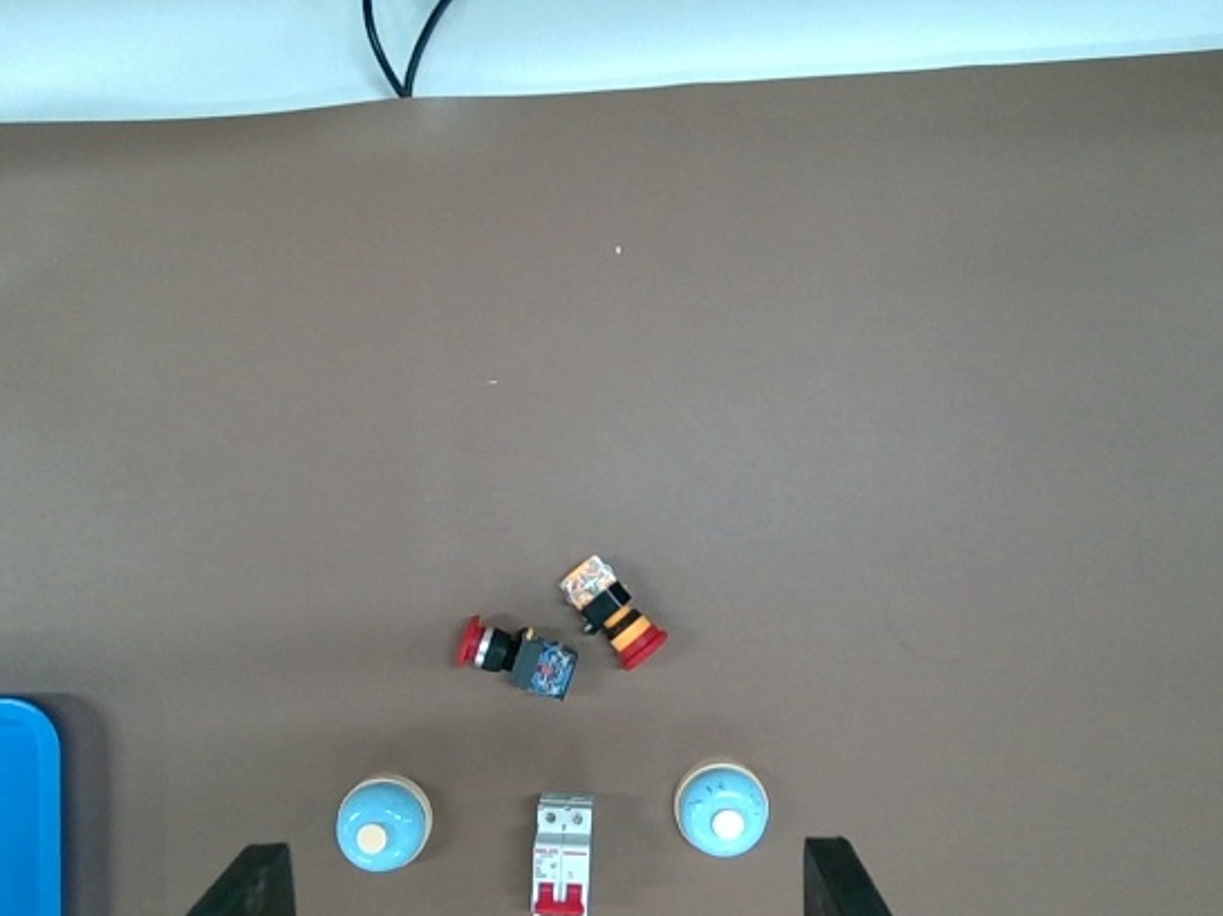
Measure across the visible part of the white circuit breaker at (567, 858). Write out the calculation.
Actual size ≈ 3.5 cm
Edges: (534, 858), (590, 859)
Apparent size = √((590 − 534)² + (859 − 858)²) = 56 px
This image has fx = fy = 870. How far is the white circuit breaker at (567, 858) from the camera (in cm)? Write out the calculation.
Depth = focal length × actual size ÷ apparent size = 870 × 3.5 ÷ 56 = 54.4 cm
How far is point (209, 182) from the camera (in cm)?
61.4
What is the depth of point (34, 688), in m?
0.61
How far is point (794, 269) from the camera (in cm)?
60.9
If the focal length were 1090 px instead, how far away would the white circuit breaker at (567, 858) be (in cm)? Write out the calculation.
Depth = focal length × actual size ÷ apparent size = 1090 × 3.5 ÷ 56 = 68.1 cm
